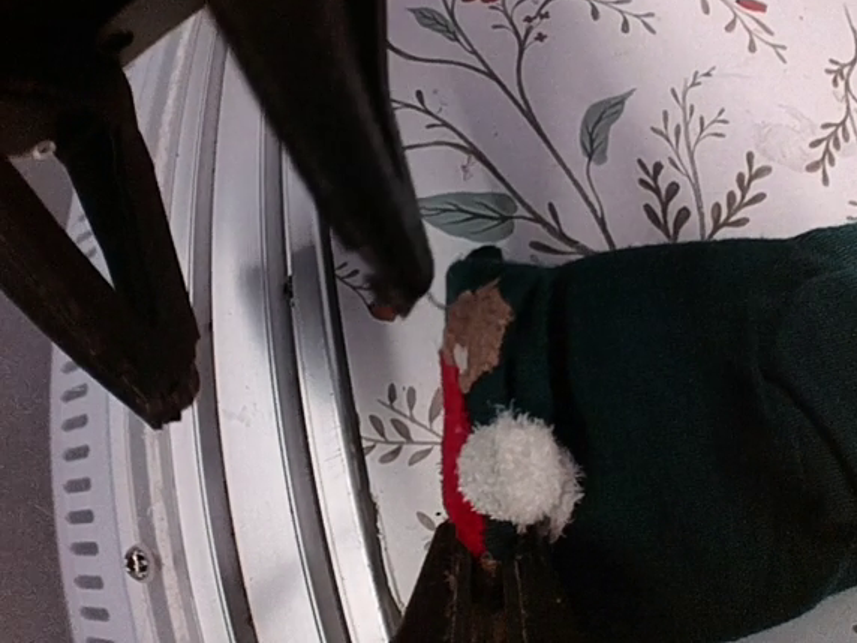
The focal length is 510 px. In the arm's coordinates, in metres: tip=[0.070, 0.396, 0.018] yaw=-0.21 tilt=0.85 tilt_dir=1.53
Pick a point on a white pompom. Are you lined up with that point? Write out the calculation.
White pompom: pixel (517, 471)
Going straight down, the gripper lands at: (488, 540)
Gap right in the image ≈ 0.009 m
Gap up in the image ≈ 0.014 m
Image right, in the arm's axes = (cos(yaw), sin(yaw)) = (cos(-0.21), sin(-0.21)) = (0.978, -0.208)
Image up, in the arm's axes = (-sin(yaw), cos(yaw)) = (0.208, 0.978)
Move = gap right × image right + gap up × image up = 0.009 × (0.978, -0.208) + 0.014 × (0.208, 0.978) = (0.012, 0.012) m
Goal = tip + move = (0.070, 0.396) + (0.012, 0.012) = (0.082, 0.408) m
Length of the move = √(0.012² + 0.012²) = 0.017 m
Lined up (within 0.02 m)? 0.017 < 0.02, so yes
